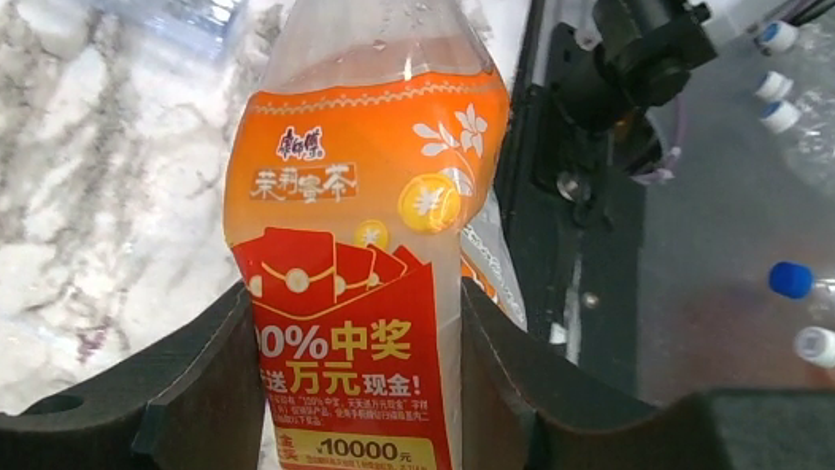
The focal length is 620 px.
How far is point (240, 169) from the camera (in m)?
0.128
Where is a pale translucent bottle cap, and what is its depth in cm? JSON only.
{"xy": [783, 115], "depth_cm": 63.8}
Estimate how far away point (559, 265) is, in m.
0.485
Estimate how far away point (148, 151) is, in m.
0.393
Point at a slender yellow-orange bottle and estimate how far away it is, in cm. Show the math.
Location: (373, 124)
Endpoints: (226, 195), (474, 214)
Apparent size = √((474 − 226)² + (214 − 195)²) = 249 px
True size ≈ 5.1 cm
Distance = focal length × true size / apparent size = 620 × 5.1 / 249 = 12.7 cm
